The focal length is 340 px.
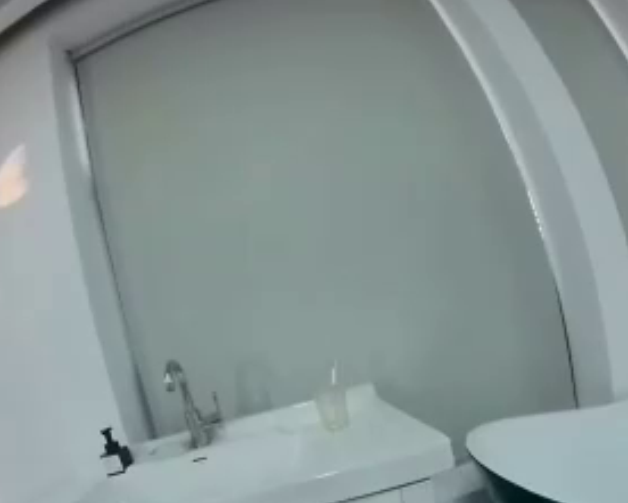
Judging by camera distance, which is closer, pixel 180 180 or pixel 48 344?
pixel 48 344

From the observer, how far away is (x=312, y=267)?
115.3cm

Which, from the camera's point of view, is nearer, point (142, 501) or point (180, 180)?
point (142, 501)

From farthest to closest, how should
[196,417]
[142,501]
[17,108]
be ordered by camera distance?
[17,108]
[196,417]
[142,501]

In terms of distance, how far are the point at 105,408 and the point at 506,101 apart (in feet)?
5.721

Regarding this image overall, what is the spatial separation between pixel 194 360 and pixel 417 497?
0.855 meters

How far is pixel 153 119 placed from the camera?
1.304 meters

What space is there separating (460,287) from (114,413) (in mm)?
1193

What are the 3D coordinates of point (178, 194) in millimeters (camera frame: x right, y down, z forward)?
(-472, -221, 1217)

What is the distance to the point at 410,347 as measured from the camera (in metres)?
1.094

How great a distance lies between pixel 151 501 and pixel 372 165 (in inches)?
46.81

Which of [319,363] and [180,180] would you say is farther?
[180,180]

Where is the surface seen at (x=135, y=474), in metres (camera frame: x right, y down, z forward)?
(-0.464, 0.556, 0.679)

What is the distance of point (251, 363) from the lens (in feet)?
3.488

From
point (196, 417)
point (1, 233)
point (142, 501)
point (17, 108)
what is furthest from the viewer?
point (17, 108)

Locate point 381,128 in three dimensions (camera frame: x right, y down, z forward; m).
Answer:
(0.240, -0.442, 1.295)

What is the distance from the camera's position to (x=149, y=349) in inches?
41.95

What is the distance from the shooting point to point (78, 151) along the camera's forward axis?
1226mm

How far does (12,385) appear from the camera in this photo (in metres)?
0.857

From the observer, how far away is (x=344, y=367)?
1.069 metres

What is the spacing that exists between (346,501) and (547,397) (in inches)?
40.61

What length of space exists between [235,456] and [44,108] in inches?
57.18

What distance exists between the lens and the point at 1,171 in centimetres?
108.0
